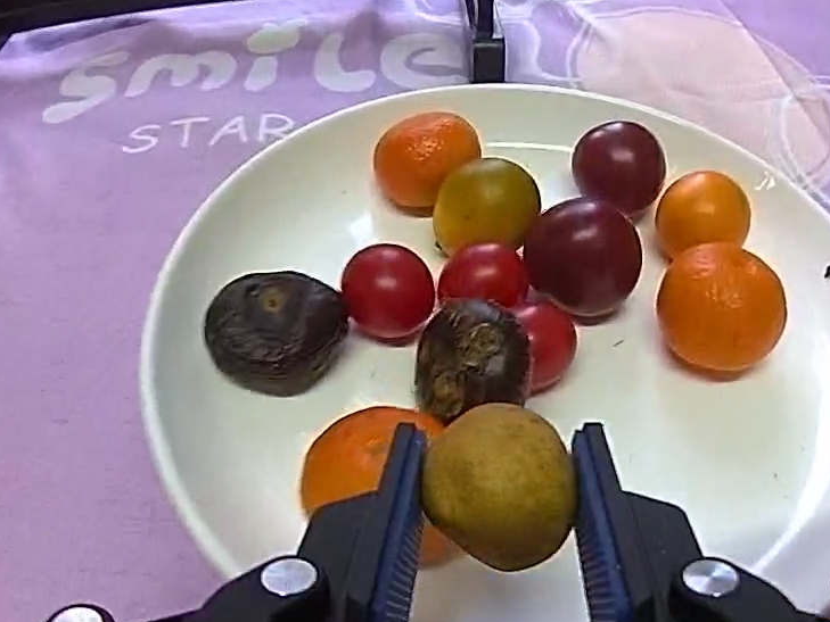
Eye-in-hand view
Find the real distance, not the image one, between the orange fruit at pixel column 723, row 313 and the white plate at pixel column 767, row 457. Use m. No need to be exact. Approximately 0.05 m.
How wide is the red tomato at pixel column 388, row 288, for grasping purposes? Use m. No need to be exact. It's about 0.03 m across.
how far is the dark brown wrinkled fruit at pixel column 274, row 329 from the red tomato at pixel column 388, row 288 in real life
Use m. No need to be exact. Around 0.04 m, point to point.
